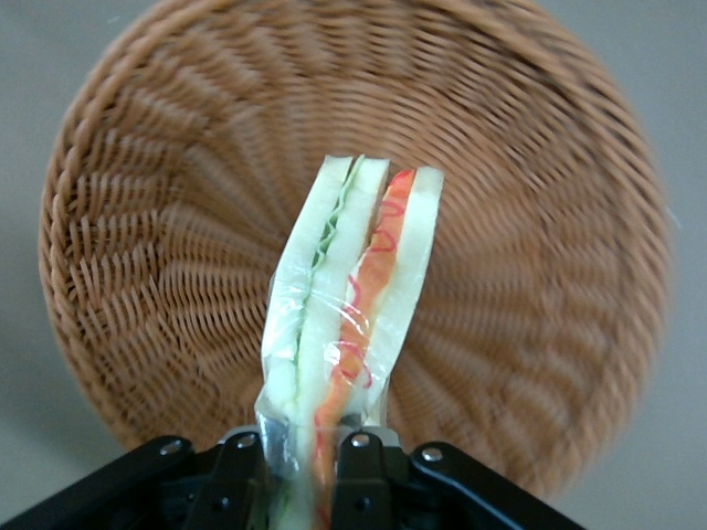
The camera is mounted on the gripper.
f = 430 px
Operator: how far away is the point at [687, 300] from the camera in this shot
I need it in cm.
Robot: Approximately 23.9 centimetres.
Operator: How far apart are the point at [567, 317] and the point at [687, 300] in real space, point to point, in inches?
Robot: Somewhere around 3.1 inches.
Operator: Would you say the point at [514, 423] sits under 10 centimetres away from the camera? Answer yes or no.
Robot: No.
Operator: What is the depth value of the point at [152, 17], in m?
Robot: It's about 0.173 metres away.
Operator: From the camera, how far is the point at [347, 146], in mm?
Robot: 225 millimetres from the camera.
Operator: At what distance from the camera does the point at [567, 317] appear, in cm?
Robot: About 22.1 centimetres from the camera.
